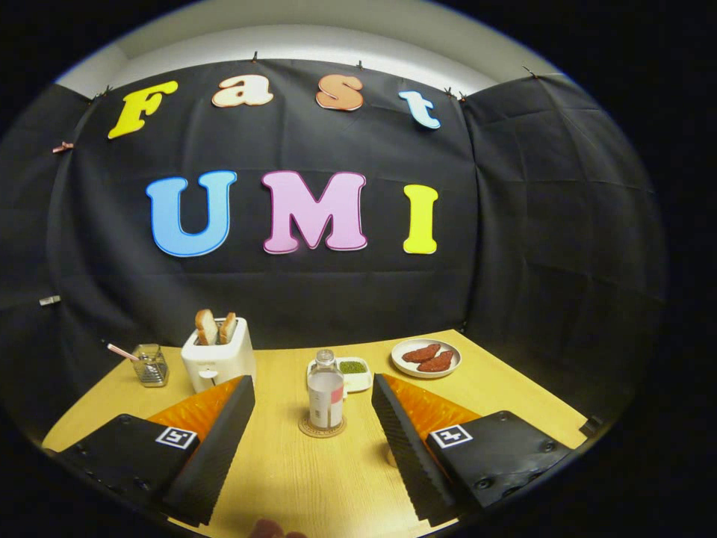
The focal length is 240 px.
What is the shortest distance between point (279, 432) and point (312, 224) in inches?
26.80

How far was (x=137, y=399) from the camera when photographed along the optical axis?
0.302 metres

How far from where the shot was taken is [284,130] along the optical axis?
0.723m

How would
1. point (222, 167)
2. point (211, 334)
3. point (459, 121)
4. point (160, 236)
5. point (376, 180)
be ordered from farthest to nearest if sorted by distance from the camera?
1. point (459, 121)
2. point (376, 180)
3. point (222, 167)
4. point (160, 236)
5. point (211, 334)

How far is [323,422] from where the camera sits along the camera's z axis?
34.6 centimetres

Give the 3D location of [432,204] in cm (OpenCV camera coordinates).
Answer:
(31.9, -31.1, 97.6)

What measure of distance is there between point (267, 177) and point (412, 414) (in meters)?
0.814

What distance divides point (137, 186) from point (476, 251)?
1.463 m

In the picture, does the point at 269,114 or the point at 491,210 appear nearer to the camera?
the point at 269,114

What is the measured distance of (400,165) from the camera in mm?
912

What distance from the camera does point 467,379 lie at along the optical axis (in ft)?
1.768

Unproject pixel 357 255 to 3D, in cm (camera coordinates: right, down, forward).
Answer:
(-0.3, -5.2, 85.1)

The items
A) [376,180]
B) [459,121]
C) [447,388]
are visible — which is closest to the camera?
[447,388]

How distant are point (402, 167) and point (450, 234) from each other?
388 mm

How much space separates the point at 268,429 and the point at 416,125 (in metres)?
1.356

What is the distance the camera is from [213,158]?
63.0 centimetres

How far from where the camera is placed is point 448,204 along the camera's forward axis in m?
1.017

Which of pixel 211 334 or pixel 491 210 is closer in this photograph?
pixel 211 334

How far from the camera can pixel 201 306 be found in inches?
25.74

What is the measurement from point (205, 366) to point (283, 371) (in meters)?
0.262

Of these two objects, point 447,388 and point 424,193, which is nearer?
point 447,388

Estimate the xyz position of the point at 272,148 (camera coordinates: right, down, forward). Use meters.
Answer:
(-0.278, -0.486, 0.713)

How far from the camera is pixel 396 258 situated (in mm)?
918
